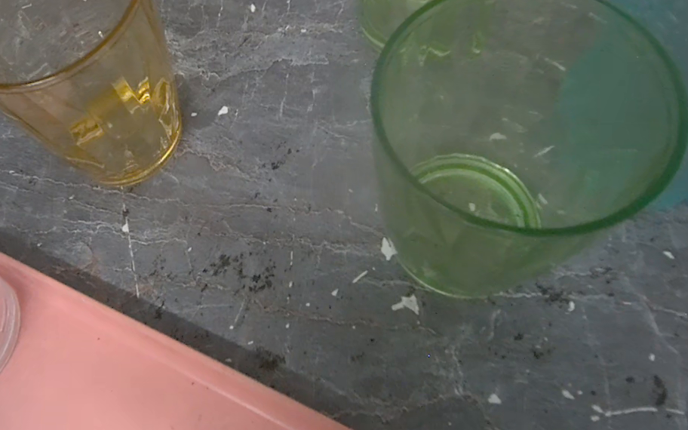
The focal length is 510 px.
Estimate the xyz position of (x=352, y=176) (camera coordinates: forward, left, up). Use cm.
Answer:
(25.0, -0.2, 1.7)

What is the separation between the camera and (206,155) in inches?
10.04

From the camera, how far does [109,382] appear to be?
0.206m

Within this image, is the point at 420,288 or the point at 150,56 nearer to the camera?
the point at 150,56

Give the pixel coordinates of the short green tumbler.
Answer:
(526, 136)

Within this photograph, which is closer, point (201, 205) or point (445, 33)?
point (445, 33)

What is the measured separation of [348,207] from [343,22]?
0.109 metres

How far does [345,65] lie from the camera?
0.908 feet

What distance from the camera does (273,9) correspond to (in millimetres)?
294

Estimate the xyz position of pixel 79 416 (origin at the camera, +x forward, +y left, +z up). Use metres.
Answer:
(0.201, 0.113, -0.081)

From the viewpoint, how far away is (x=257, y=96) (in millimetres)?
270

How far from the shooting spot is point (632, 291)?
0.750 feet

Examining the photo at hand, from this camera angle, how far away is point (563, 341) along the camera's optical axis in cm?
22.0

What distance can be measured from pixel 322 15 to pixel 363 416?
0.662ft

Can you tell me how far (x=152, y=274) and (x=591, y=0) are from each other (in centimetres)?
19.6

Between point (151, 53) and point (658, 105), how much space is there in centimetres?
17.2

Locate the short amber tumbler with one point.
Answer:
(65, 59)

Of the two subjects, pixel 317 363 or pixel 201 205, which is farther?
pixel 201 205

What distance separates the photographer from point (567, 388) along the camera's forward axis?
0.213 m
